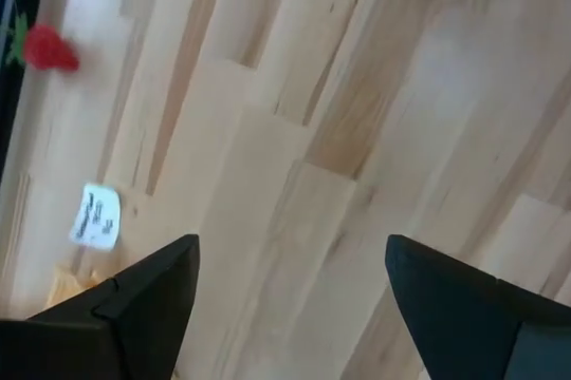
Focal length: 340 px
Prompt: Guess how far the white label located at x=95, y=227 is from the lens. I need it in cm. Use a full sentence.
Response: In this image, the depth of the white label located at x=95, y=227 is roughly 27.3cm.

Prompt: L/R offset to the white label located at x=95, y=227 from the tips? I need it in cm. Use a full sentence.
Response: The lateral offset of the white label located at x=95, y=227 from the gripper fingertips is 15.0cm to the left.

